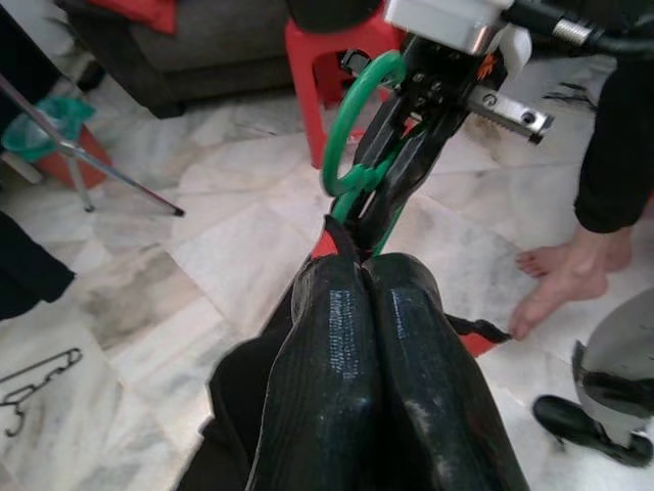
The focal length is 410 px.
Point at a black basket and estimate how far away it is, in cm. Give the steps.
Pixel: (332, 19)
Opposite edges: (291, 16), (370, 16)
Apparent size = 370 - 291 = 79 px
Actual size ≈ 19.3 cm
Depth = focal length · actual size / apparent size = 410 · 19.3 / 79 = 100.2 cm
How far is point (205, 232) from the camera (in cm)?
125.0
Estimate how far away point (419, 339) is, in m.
0.063
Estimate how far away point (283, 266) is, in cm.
112.0
